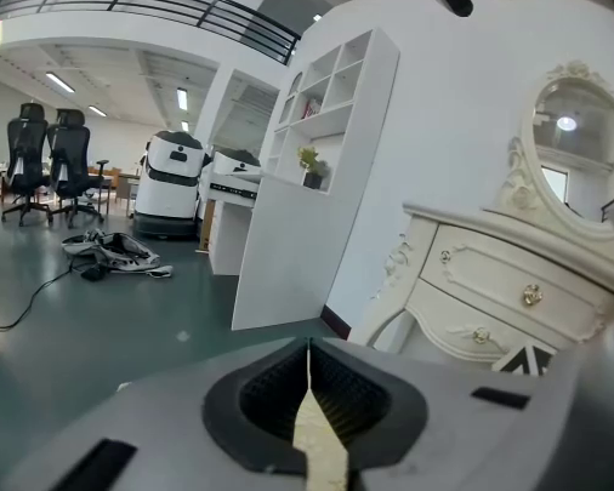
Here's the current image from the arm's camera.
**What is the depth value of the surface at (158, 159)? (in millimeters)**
1320 millimeters

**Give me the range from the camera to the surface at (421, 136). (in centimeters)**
73.3 centimeters

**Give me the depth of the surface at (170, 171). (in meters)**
1.428 meters

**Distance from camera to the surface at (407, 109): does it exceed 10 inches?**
yes

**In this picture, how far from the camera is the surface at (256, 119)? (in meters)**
3.864 meters

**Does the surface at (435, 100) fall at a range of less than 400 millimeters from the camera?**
no

